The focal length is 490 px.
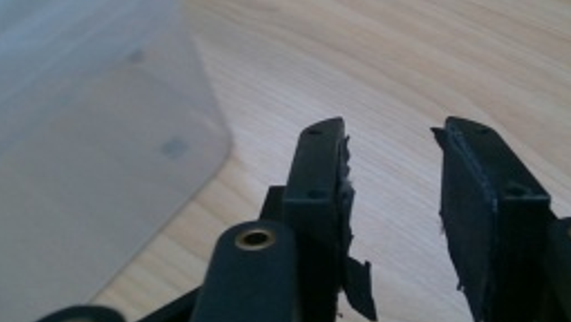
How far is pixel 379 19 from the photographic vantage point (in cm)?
27.3

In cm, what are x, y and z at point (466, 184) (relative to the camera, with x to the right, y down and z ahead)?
(3.2, 0.4, 8.3)

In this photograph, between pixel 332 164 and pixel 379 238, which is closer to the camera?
pixel 332 164

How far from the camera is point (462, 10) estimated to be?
10.50 inches

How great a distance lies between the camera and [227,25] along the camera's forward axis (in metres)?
0.292

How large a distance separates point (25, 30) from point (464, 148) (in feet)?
0.380

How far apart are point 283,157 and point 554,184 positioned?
0.123m

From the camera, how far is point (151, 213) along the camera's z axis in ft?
0.704

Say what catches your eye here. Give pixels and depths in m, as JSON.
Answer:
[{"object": "box", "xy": [5, 68], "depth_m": 0.135}]

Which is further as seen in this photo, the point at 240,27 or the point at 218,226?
the point at 240,27

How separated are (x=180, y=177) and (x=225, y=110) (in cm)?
5.2

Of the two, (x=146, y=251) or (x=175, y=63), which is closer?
(x=175, y=63)

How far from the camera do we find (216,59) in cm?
27.7

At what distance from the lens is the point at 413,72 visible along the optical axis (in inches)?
9.75

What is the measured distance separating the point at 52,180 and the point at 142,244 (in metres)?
0.065

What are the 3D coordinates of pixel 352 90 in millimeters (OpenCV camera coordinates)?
(35, -36, 248)

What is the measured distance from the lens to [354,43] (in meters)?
0.266

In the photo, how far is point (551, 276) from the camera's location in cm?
6.6
